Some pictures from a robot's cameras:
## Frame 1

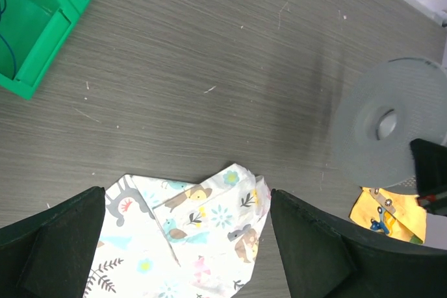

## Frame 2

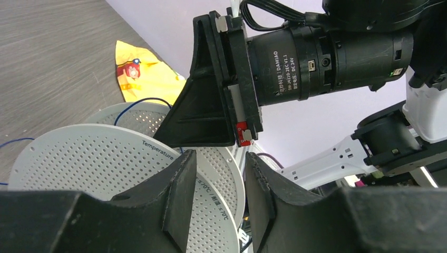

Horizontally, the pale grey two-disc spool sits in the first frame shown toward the right.
